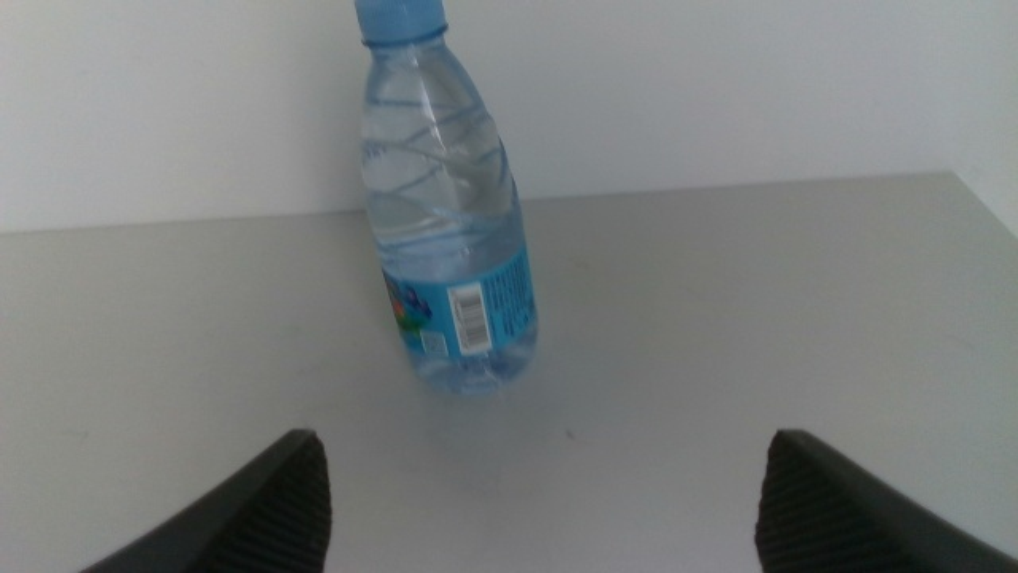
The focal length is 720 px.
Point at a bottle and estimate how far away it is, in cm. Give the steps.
Pixel: (442, 201)
Edge pixels: (368, 207), (513, 178)
Span in the image = √((513 - 368)² + (207 - 178)²) = 148 px
True span ≈ 6.7 cm
Depth = focal length · true span / span in the image = 720 · 6.7 / 148 = 32.6 cm
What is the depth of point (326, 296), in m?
0.436
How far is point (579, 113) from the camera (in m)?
0.475
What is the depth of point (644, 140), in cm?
48.1
